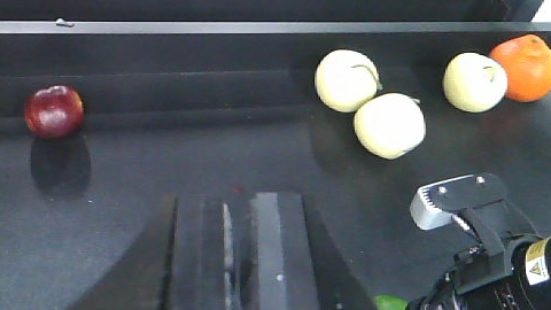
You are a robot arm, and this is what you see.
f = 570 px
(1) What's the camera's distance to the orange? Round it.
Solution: 78 cm
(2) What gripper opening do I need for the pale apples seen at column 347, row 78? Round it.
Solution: 8 cm
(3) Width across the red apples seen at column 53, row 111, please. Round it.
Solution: 6 cm
